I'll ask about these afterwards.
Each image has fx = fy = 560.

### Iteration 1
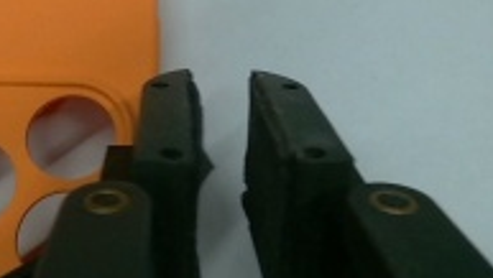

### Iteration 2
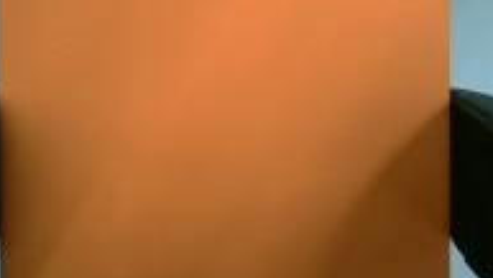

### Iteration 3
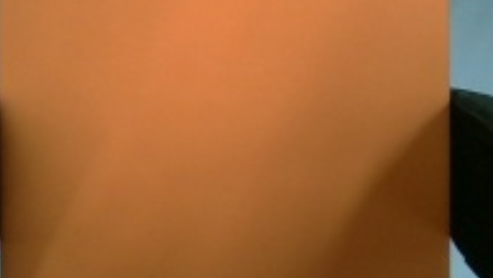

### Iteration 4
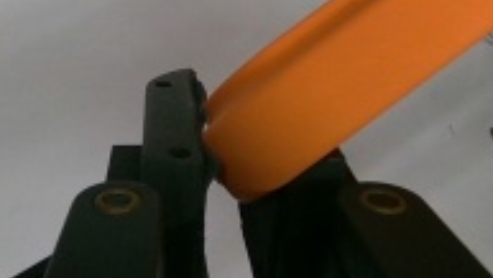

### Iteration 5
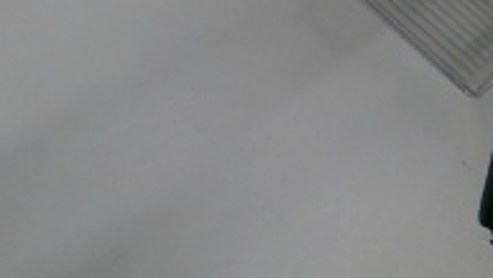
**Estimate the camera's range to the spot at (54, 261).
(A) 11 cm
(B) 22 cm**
B

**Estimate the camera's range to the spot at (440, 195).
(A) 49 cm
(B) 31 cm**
B

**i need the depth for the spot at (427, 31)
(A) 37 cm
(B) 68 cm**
A

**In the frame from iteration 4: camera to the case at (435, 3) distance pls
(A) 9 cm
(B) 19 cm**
A

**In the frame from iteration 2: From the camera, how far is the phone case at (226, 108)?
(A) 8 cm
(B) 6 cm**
A

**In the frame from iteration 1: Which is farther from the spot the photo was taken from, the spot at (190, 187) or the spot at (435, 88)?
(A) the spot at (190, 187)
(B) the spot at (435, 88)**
B

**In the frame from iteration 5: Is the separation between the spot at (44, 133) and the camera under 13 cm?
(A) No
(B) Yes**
A

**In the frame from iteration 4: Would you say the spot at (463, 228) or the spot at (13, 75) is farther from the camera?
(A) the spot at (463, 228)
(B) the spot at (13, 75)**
A

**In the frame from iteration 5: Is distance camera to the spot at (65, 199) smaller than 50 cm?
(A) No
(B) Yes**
B

